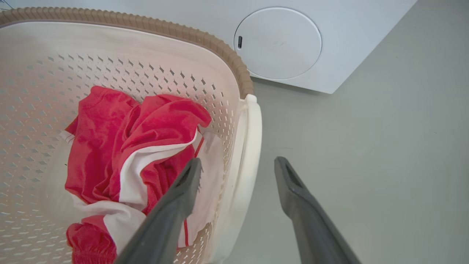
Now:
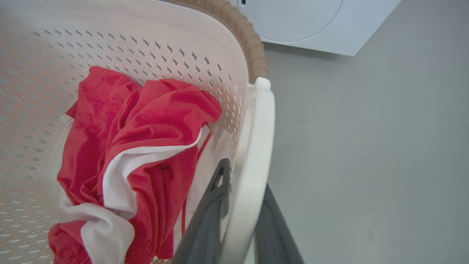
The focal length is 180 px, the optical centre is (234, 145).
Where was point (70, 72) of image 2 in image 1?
[63, 89]
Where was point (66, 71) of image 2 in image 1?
[59, 88]
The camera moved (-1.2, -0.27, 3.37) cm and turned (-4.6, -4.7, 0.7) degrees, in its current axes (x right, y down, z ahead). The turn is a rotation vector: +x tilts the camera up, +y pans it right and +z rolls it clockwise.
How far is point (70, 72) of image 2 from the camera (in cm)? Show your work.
Same point in image 1: (63, 89)
Lens distortion: too large to triangulate
Depth by eye ≈ 20.9 cm
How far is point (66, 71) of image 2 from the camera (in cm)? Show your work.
Same point in image 1: (59, 88)
Lens distortion: too large to triangulate
Depth by eye ≈ 20.8 cm
